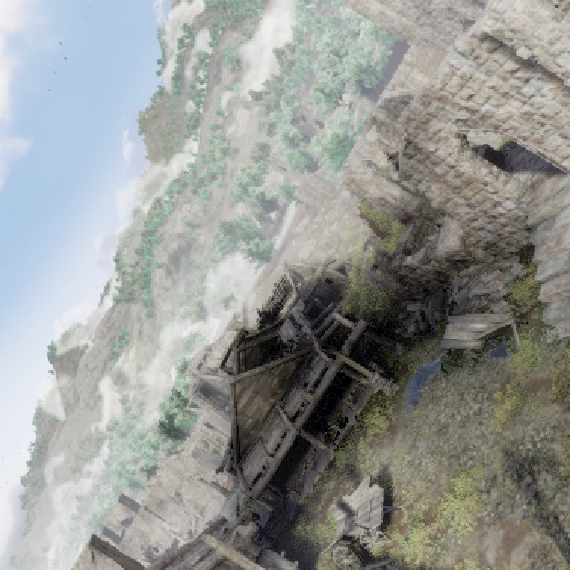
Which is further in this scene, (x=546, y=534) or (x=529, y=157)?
(x=529, y=157)

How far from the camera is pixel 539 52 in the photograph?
14619 mm

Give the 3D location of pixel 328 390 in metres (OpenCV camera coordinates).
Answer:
(2.44, 6.20, 29.74)

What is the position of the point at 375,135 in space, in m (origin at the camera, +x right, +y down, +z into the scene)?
(5.54, -9.49, 30.77)

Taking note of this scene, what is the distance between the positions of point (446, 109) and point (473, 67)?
180 cm

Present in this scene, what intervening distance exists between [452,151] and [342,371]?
13.4 meters

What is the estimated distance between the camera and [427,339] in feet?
83.6

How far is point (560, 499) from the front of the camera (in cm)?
1356

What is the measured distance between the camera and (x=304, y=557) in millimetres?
23923

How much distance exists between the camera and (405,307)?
27.7m

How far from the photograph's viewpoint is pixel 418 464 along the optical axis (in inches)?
786

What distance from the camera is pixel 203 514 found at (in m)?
66.9

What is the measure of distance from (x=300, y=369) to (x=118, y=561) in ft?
81.8

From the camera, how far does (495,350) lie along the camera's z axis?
19690mm

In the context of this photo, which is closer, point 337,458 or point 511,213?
point 511,213

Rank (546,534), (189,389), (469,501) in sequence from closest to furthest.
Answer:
(546,534) < (469,501) < (189,389)

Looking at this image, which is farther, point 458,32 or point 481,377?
point 458,32

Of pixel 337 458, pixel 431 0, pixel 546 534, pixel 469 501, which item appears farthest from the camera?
pixel 431 0

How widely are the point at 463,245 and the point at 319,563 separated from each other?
15318 millimetres

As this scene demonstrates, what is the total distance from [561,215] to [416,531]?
11956mm

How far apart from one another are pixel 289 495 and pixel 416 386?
430 inches

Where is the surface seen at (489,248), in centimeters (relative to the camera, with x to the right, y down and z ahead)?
(875, -168, 2229)

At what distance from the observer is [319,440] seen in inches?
1080
